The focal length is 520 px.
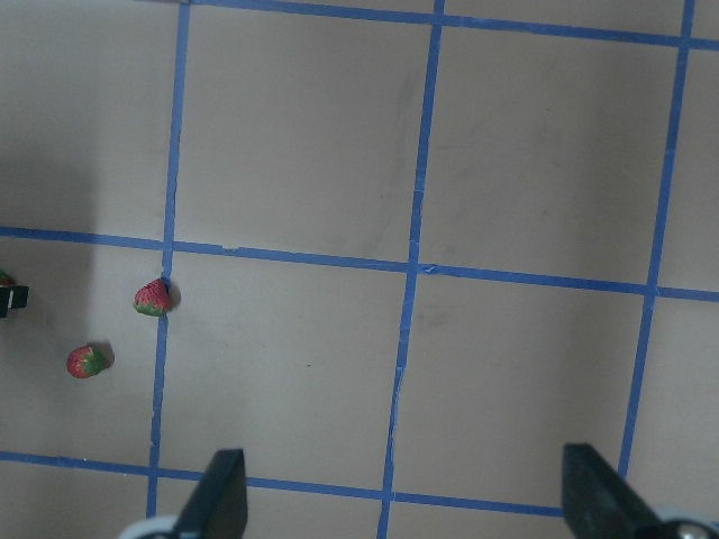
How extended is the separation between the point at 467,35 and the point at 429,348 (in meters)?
0.304

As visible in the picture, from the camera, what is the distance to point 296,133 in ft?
1.654

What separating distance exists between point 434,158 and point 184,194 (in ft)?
0.806

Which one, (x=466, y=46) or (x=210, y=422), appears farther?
(x=210, y=422)

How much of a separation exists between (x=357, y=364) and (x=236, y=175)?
8.72 inches

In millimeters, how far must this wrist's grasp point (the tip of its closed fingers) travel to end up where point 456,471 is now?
408

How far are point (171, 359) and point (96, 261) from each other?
0.404 ft

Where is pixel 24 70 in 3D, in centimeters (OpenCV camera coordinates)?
(-32.7, -19.5, 50.3)

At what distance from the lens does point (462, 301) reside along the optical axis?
516 mm

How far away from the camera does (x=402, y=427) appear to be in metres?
0.528

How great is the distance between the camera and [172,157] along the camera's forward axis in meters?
0.509

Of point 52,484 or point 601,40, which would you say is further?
point 52,484

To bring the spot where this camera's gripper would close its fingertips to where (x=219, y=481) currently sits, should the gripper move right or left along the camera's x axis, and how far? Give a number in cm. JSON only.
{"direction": "left", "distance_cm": 4.6}

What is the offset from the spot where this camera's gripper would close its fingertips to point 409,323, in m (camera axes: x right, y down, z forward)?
(0.036, -0.005, 0.358)

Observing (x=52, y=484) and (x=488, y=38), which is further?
(x=52, y=484)

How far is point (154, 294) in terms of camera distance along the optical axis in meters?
0.496

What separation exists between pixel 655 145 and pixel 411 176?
0.235 meters

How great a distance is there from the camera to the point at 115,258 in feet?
1.699

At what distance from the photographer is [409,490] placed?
534mm

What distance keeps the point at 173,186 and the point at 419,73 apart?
10.32 inches

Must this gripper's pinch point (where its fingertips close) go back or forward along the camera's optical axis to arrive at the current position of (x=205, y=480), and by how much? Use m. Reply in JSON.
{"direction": "back", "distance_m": 0.033}

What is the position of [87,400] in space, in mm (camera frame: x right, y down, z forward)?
(-280, 132, 531)

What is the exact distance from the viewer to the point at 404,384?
524 millimetres

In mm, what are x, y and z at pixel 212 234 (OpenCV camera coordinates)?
(-146, -37, 514)

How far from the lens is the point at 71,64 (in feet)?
1.647
